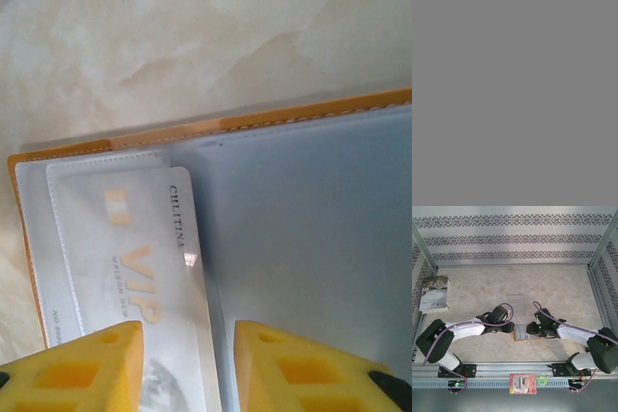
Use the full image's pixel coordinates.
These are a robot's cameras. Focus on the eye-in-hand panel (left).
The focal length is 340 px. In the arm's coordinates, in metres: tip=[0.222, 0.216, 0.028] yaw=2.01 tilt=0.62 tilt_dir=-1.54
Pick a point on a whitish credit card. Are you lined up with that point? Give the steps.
Whitish credit card: pixel (137, 259)
Where the gripper would land, going straight down: (211, 317)
Offset right in the image ~ -0.025 m
Offset up in the image ~ 0.015 m
Image right, in the arm's axes = (cos(yaw), sin(yaw)) = (cos(2.01), sin(2.01)) = (-0.425, 0.905)
Image up, in the arm's axes = (-sin(yaw), cos(yaw)) = (-0.905, -0.425)
Move = offset right * image right + offset up * image up = -0.025 * (-0.425, 0.905) + 0.015 * (-0.905, -0.425) = (-0.003, -0.029) m
New position = tip + move = (0.222, 0.216) + (-0.003, -0.029) = (0.219, 0.187) m
Length of the move = sqrt((-0.003)**2 + (-0.029)**2) = 0.029 m
Lined up (within 0.02 m)? 0.029 >= 0.02, so no
